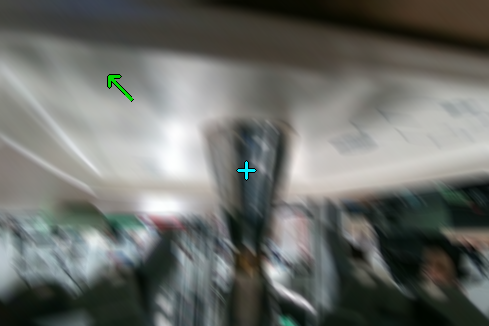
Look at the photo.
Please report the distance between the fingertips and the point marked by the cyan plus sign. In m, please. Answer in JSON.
{"value_m": 0.047}

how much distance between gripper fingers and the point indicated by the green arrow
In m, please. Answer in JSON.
{"value_m": 0.105}

